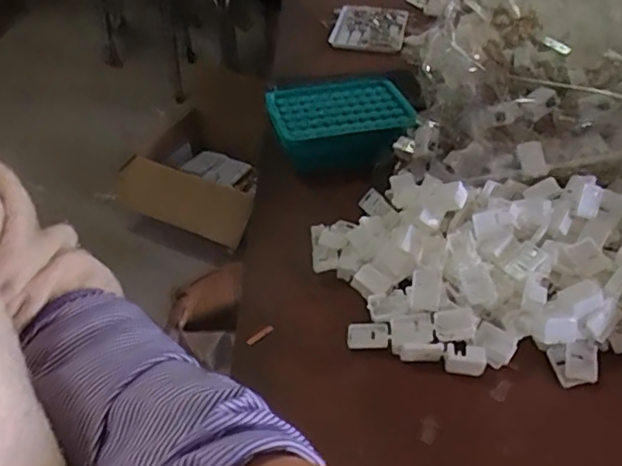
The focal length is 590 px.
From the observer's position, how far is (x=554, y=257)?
412 millimetres

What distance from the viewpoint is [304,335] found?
420 mm

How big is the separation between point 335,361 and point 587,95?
10.59 inches

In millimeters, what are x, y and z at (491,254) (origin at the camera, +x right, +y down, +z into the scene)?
(129, 15, 422)

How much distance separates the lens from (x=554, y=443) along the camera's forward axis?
1.173 ft

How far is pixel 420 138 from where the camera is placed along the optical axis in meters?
0.507

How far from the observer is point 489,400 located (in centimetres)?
38.3

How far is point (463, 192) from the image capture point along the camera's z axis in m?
0.426

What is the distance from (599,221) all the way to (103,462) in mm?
366

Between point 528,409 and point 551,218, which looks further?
point 551,218

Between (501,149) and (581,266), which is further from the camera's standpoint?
(501,149)

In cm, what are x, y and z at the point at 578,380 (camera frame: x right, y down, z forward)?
(17.8, 9.8, 39.4)

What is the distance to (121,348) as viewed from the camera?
30.6cm

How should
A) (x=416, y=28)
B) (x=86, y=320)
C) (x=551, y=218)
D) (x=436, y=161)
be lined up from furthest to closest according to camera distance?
(x=416, y=28) → (x=436, y=161) → (x=551, y=218) → (x=86, y=320)

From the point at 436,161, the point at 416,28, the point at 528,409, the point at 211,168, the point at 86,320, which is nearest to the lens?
the point at 86,320

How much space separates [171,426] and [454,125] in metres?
0.365

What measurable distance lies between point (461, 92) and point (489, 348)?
211mm

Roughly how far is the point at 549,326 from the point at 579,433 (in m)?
0.067

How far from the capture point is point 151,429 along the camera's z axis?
0.857ft

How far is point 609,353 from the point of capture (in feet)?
1.342

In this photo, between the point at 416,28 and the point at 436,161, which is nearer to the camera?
the point at 436,161

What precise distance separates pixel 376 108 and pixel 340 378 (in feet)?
0.953

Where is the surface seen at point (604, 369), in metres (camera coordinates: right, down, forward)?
(0.201, 0.093, 0.404)
